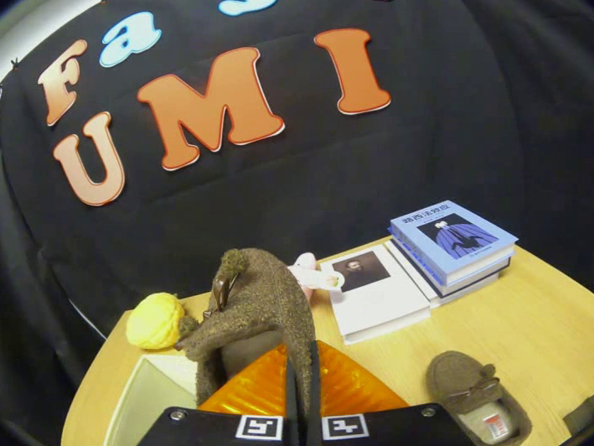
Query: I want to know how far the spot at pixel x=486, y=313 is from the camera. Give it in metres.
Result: ~0.361 metres.
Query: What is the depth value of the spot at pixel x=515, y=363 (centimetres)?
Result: ~24.2 centimetres.
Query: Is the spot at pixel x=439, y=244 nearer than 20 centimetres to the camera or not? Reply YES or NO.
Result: NO.
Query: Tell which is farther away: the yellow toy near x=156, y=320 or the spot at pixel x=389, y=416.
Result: The yellow toy near x=156, y=320.
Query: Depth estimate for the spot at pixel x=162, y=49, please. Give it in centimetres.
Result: ~56.2 centimetres.
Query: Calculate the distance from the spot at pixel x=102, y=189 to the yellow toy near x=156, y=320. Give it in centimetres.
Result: ~50.1 centimetres.
